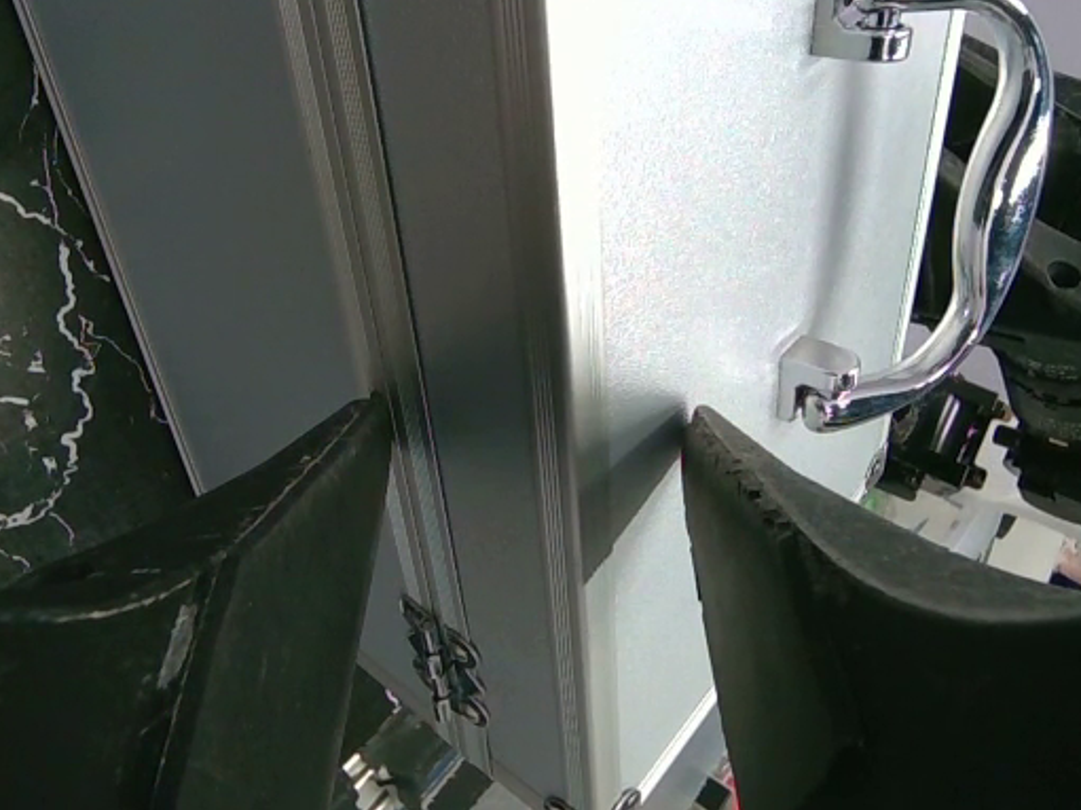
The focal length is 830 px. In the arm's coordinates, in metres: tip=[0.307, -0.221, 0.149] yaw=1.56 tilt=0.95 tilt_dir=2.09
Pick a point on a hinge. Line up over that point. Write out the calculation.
Hinge: pixel (432, 658)
Where the gripper would land: (529, 417)
Gap right in the picture ≈ -0.014 m
Gap up in the picture ≈ -0.059 m
Picture right, in the arm's axes = (cos(yaw), sin(yaw)) = (cos(1.56), sin(1.56)) = (0.011, 1.000)
Picture up, in the arm's axes = (-sin(yaw), cos(yaw)) = (-1.000, 0.011)
Move = gap right × picture right + gap up × picture up = -0.014 × (0.011, 1.000) + (-0.059) × (-1.000, 0.011) = (0.059, -0.015) m
Target = tip + move = (0.307, -0.221) + (0.059, -0.015) = (0.366, -0.236) m
Length of the move = √(0.059² + (-0.015)²) = 0.061 m
Already lined up (within 0.02 m)? 0.061 ≥ 0.02, so no
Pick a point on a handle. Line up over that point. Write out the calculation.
Handle: pixel (978, 180)
Where the gripper would land: (529, 417)
Gap right in the picture ≈ 0.075 m
Gap up in the picture ≈ 0.037 m
Picture right, in the arm's axes = (cos(yaw), sin(yaw)) = (cos(1.56), sin(1.56)) = (0.011, 1.000)
Picture up, in the arm's axes = (-sin(yaw), cos(yaw)) = (-1.000, 0.011)
Move = gap right × picture right + gap up × picture up = 0.075 × (0.011, 1.000) + 0.037 × (-1.000, 0.011) = (-0.036, 0.075) m
Target = tip + move = (0.307, -0.221) + (-0.036, 0.075) = (0.271, -0.146) m
Length of the move = √((-0.036)² + 0.075²) = 0.083 m
Already lined up (within 0.02 m)? 0.083 ≥ 0.02, so no
